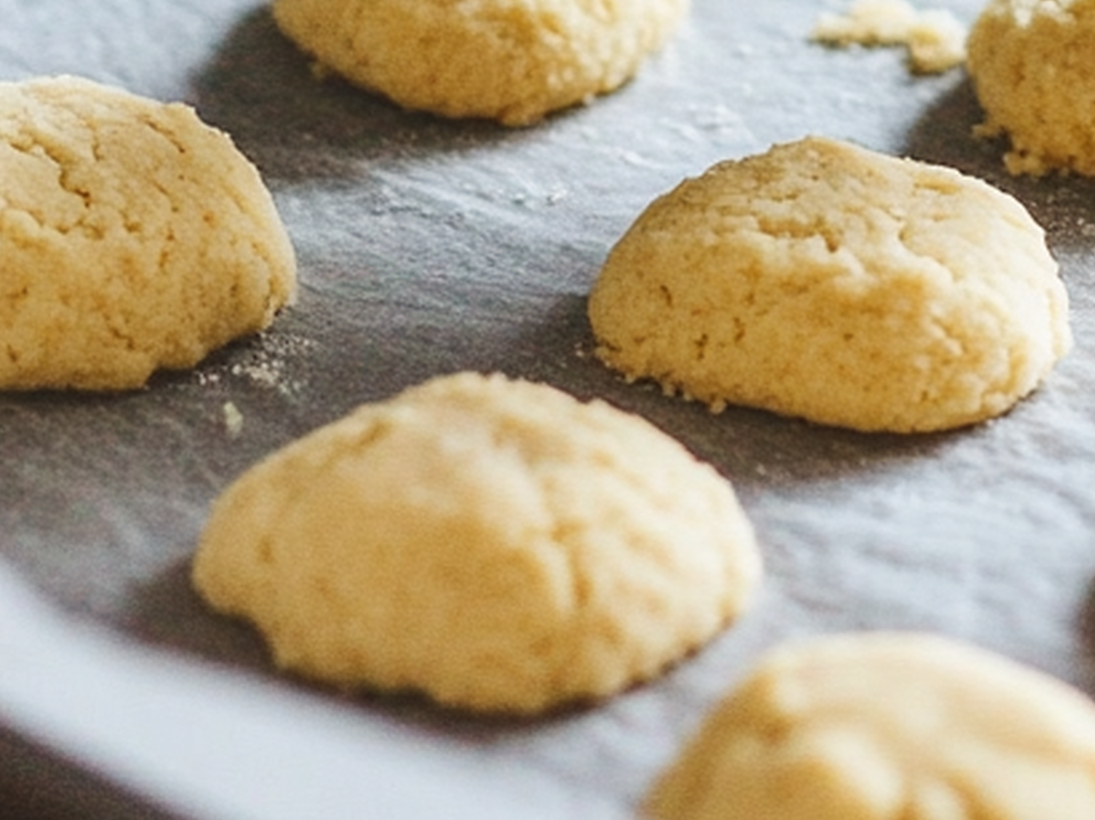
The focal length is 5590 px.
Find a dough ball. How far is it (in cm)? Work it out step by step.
Pixel: (484, 551)
Opposite edges: (196, 551), (757, 551)
Apparent span = 757 - 196 = 561 px
Actual span ≈ 4.9 cm
Distance from the camera = focal length × actual span / apparent span = 5590 × 4.9 / 561 = 48.8 cm
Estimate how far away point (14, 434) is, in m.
0.524
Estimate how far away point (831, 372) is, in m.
0.524
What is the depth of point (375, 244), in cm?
56.1
